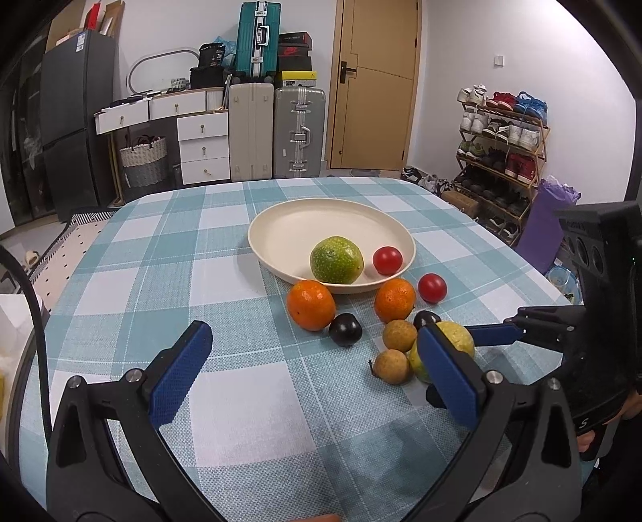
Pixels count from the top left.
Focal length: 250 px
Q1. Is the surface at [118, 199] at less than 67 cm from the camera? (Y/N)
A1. N

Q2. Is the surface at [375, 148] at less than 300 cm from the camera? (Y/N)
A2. Y

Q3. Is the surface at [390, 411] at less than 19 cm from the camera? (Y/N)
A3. Y

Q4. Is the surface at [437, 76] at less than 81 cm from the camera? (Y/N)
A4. N

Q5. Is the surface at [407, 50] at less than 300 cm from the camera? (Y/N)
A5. Y

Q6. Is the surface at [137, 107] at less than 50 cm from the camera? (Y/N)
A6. N

